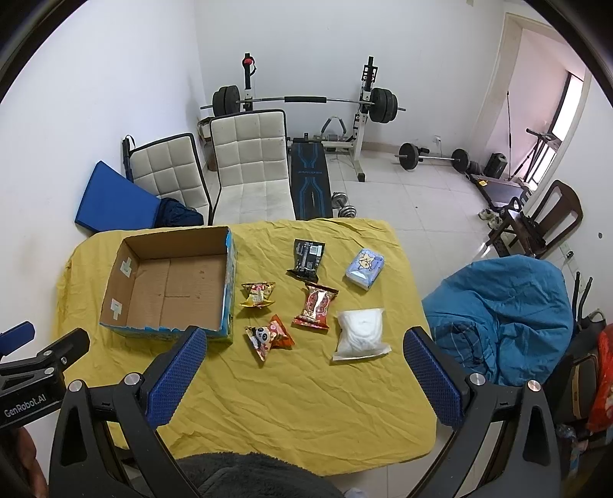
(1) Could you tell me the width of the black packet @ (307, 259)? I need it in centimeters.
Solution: 6.9 cm
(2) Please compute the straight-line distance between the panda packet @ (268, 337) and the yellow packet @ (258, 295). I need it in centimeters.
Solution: 10.6 cm
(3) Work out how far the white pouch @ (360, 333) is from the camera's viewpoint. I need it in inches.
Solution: 18.2 in
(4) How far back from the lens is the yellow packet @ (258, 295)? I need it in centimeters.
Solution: 52.7 cm
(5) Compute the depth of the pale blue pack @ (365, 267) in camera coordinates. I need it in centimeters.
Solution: 58.0 cm
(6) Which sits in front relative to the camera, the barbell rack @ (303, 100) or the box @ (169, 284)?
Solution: the box
